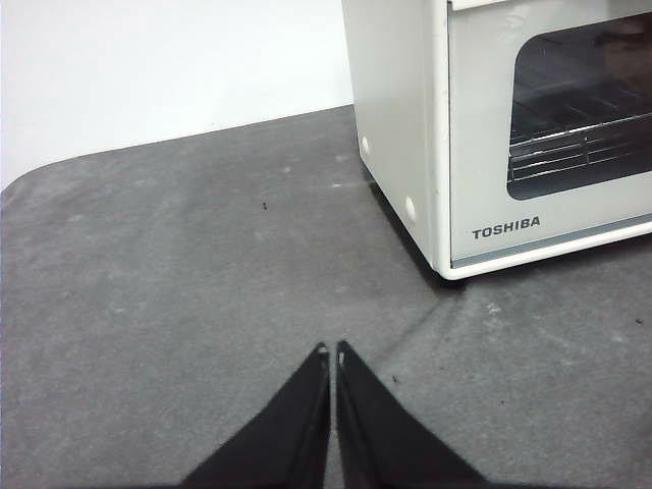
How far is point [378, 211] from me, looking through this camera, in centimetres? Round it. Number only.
42
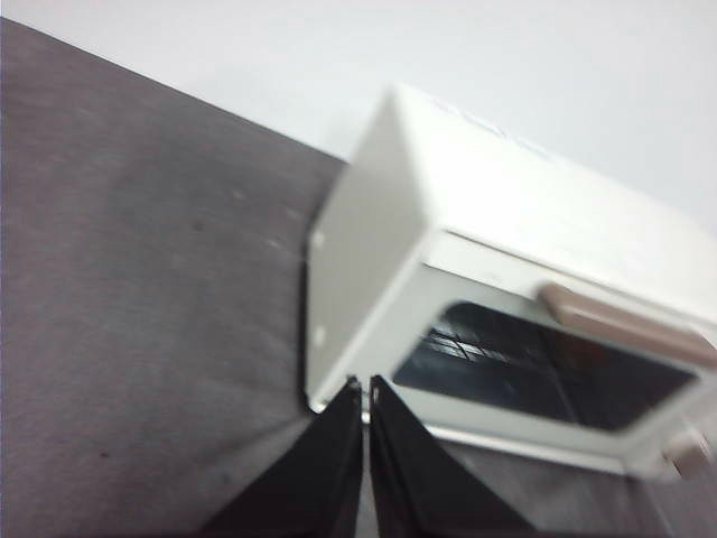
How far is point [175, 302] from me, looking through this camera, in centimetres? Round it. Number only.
41
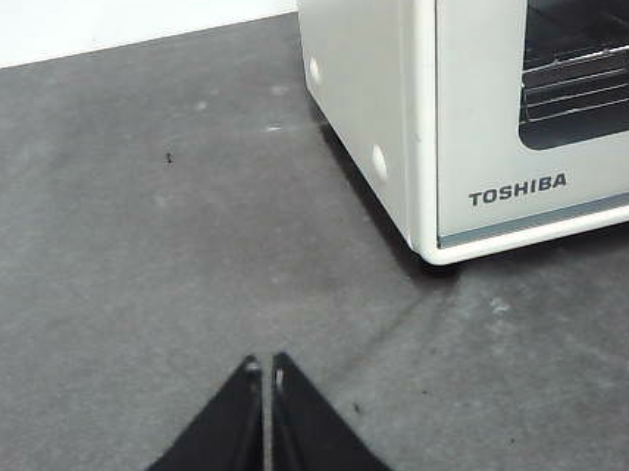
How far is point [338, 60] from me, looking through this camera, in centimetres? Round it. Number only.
34
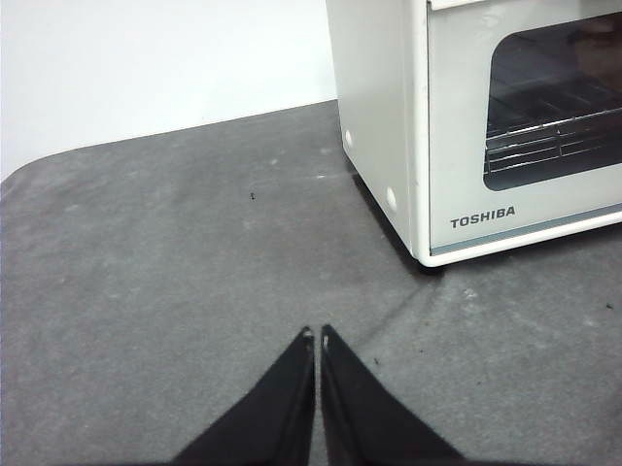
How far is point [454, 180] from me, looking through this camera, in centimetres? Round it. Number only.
25
